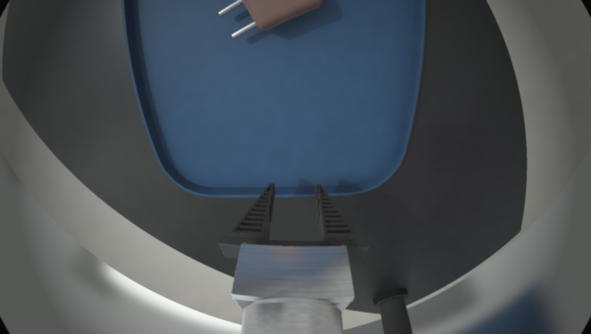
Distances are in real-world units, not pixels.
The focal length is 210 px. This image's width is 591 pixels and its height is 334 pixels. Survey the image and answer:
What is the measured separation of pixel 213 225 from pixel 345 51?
0.767 feet

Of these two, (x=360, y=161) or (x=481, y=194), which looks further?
(x=481, y=194)

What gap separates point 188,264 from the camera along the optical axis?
1.843m

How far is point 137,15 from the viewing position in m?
0.099

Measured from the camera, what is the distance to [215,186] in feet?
0.642

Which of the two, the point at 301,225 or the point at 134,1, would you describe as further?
the point at 301,225

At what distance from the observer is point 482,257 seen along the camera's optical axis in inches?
13.59

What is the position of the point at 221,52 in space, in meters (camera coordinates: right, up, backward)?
(-0.053, 0.082, -0.126)

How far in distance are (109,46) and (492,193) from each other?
50.6cm

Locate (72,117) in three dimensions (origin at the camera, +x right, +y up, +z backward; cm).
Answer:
(-28.4, 6.3, -14.4)

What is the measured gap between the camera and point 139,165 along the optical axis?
18.5cm

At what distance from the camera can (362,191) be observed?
18.3 cm

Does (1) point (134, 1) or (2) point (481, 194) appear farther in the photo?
(2) point (481, 194)

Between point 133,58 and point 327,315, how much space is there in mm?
211

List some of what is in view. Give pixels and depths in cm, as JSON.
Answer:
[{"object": "tray", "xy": [276, 94], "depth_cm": 14.5}]

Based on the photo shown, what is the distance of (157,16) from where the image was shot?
0.338 ft

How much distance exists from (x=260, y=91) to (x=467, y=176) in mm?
251

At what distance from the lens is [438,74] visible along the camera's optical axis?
5.16 inches
